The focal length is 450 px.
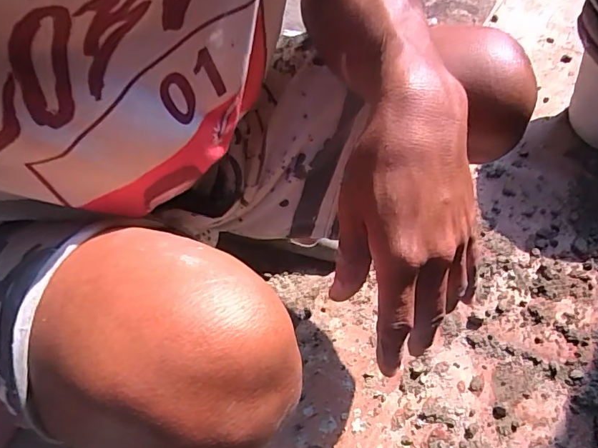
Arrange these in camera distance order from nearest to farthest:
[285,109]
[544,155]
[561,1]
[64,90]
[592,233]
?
[64,90] < [285,109] < [592,233] < [544,155] < [561,1]

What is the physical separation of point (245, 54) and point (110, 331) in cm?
18.8

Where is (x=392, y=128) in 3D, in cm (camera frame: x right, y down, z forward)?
(5.0, -4.9, 23.9)

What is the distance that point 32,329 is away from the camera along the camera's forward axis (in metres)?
0.235

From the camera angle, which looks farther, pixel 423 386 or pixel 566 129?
pixel 566 129

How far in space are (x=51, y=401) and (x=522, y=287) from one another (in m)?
0.534

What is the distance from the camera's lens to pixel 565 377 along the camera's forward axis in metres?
0.482

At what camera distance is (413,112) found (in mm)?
239

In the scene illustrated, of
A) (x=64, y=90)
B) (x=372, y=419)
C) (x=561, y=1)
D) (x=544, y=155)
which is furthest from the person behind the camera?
(x=561, y=1)

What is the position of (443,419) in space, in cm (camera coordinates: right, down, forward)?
(16.8, 22.5, 48.2)

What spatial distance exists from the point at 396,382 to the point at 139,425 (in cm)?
38.7

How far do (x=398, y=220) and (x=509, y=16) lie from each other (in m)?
0.889

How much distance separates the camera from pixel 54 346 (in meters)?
0.222

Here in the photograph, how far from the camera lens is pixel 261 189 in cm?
45.6

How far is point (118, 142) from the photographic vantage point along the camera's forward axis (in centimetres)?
26.4

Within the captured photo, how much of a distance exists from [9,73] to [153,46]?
0.243 ft

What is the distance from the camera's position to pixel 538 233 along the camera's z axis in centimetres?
61.6

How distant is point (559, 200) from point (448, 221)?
1.675ft

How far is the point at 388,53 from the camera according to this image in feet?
0.870

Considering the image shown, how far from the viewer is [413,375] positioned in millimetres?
520

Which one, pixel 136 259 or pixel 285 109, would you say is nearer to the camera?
pixel 136 259

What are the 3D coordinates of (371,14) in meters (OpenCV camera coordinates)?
(0.049, -0.132, 0.305)
